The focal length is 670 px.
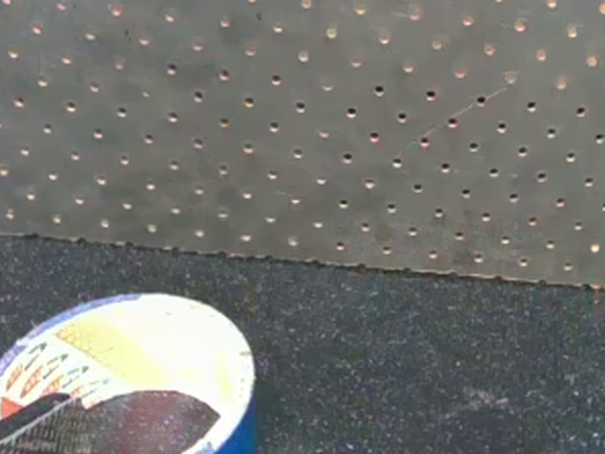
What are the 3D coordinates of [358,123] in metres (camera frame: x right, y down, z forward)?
(0.030, -0.053, 0.342)

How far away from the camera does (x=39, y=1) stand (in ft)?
1.10

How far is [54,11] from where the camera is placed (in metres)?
0.34

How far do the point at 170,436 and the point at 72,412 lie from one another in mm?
197

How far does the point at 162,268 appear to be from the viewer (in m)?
0.38

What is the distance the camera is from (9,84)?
0.36m

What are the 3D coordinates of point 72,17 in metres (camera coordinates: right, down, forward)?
(-0.109, -0.102, 0.338)

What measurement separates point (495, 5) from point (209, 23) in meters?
0.14

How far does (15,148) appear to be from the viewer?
0.38m

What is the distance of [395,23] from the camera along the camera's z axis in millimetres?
314

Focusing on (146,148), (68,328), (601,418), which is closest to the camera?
(68,328)

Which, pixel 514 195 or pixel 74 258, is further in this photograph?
pixel 74 258

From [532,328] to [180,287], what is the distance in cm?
18.7

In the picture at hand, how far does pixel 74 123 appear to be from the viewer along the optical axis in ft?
1.20

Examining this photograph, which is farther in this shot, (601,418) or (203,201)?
(203,201)

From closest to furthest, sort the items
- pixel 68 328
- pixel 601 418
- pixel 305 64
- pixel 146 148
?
pixel 68 328
pixel 601 418
pixel 305 64
pixel 146 148

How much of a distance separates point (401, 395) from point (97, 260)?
0.18 metres

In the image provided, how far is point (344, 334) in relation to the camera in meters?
0.34

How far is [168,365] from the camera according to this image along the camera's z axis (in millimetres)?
295

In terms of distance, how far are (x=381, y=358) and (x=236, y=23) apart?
6.94 inches

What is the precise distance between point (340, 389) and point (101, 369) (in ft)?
0.33

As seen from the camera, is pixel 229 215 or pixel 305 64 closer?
pixel 305 64

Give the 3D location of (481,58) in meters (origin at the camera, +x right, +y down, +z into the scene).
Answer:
(0.088, -0.082, 0.316)
